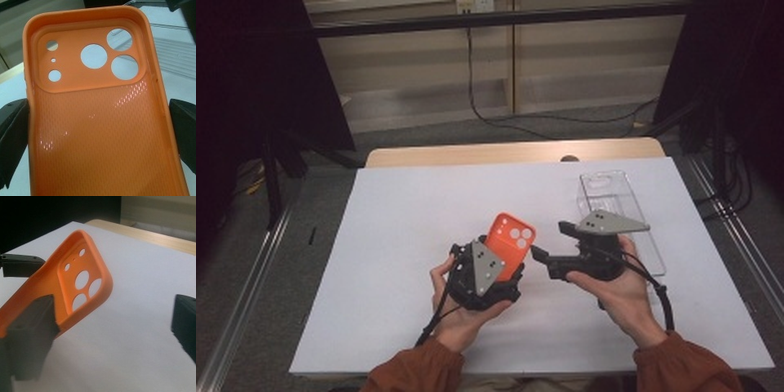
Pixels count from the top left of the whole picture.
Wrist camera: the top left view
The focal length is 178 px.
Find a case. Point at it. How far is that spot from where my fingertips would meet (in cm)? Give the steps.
Where the fingertips would meet: at (96, 109), depth ≈ 11.4 cm
Case: at (100, 118), depth ≈ 9.2 cm
Forward = object depth - fingertip depth = 9.2 - 11.4 = -2.2 cm
Right of the fingertips ≈ 0.0 cm
Down from the fingertips ≈ 0.3 cm
Straight-line distance = √(forward² + right² + down²) = √((-2.2)² + 0.0² + 0.3²) = 2.2 cm
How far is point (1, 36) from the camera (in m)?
1.348
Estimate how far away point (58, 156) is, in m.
0.087
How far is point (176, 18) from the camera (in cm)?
40.9
